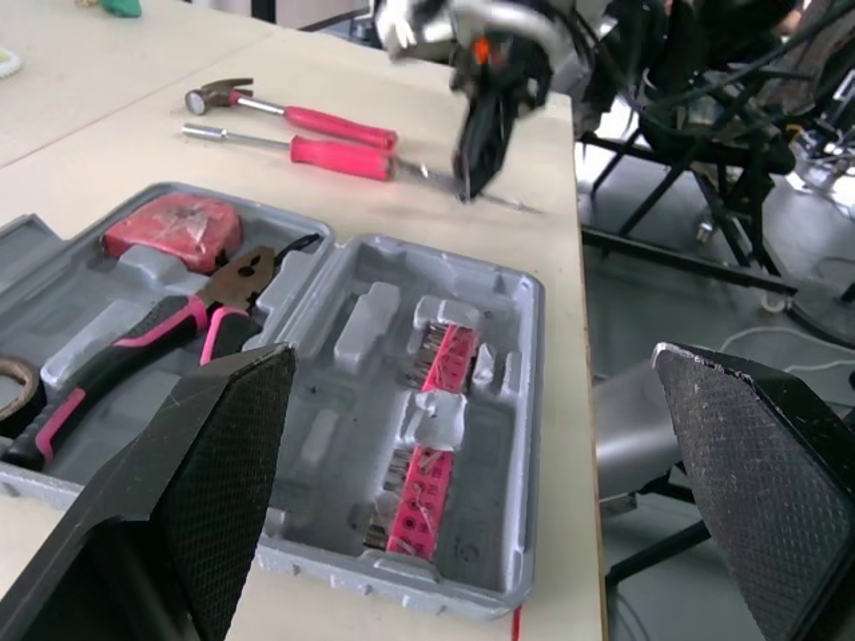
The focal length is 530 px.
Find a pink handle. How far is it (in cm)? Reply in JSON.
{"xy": [315, 120], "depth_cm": 44.5}
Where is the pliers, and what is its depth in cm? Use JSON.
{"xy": [218, 307], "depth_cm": 24.5}
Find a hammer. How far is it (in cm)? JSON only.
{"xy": [227, 92], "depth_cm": 46.9}
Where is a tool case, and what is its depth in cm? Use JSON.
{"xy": [354, 303], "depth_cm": 26.6}
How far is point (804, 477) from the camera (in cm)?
6.3
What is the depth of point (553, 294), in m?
0.324
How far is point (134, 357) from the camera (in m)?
0.213
